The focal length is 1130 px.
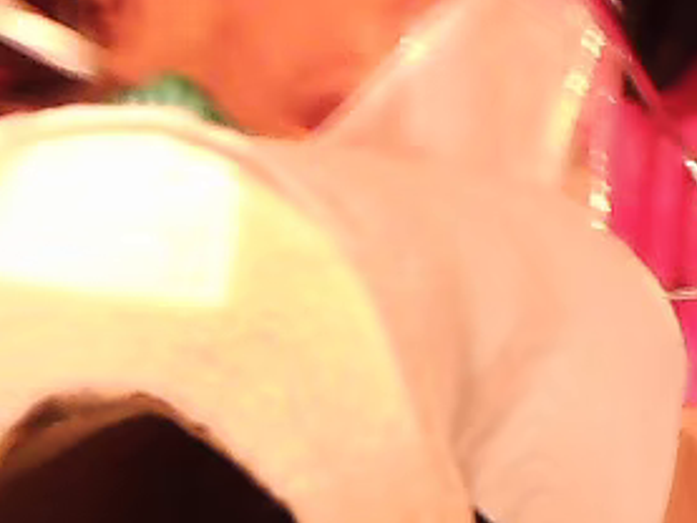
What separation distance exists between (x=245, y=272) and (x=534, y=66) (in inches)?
15.90

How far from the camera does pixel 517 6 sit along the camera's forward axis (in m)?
0.491

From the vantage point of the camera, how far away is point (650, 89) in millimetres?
432

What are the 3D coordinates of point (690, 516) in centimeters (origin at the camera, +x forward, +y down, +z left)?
(41.6, 9.3, -12.5)

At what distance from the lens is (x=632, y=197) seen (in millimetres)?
450

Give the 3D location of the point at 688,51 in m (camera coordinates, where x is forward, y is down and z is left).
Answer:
(0.412, -0.075, -0.122)

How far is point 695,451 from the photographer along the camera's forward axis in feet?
1.379

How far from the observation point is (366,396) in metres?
0.093

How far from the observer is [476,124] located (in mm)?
489

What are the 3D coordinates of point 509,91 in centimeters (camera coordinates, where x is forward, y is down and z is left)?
(48.5, -7.2, -6.8)

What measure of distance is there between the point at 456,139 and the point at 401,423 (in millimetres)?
407

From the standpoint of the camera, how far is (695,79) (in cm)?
44.9

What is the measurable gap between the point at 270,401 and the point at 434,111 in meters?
0.414

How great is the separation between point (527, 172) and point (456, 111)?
0.044 m

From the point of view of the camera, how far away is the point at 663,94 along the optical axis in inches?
17.80

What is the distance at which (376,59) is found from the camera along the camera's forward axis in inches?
20.42
